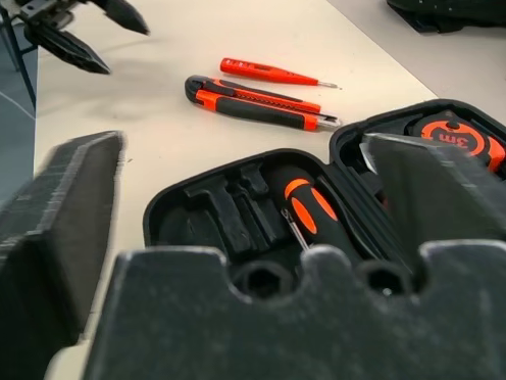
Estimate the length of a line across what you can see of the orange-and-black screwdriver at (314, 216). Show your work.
Real size ≈ 2.7 cm
Opposite edges: (299, 227), (330, 205)
Size in pixels = √((330 − 299)² + (227 − 205)²) = 38 px
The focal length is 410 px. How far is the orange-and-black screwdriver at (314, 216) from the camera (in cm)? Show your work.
Distance = focal length × real size ÷ size in pixels = 410 × 2.7 ÷ 38 = 29.1 cm
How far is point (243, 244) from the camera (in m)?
0.267
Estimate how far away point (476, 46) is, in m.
0.465
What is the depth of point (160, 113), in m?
0.397
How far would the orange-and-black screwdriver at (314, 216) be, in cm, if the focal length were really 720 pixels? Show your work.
Distance = focal length × real size ÷ size in pixels = 720 × 2.7 ÷ 38 = 51.2 cm
